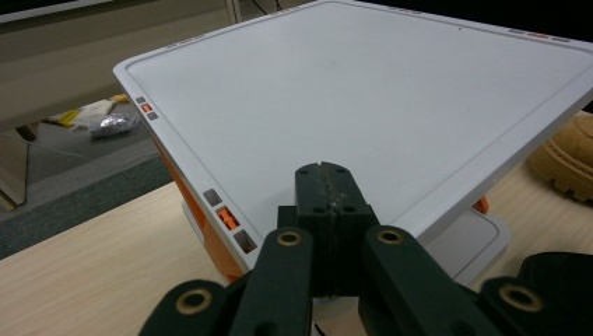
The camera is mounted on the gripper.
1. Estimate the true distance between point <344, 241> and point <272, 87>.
Estimated: 13.6 cm.
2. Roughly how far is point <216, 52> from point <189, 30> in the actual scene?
It's about 122.7 cm.
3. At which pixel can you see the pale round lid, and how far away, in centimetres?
This image doesn't seem to have a pale round lid in it.
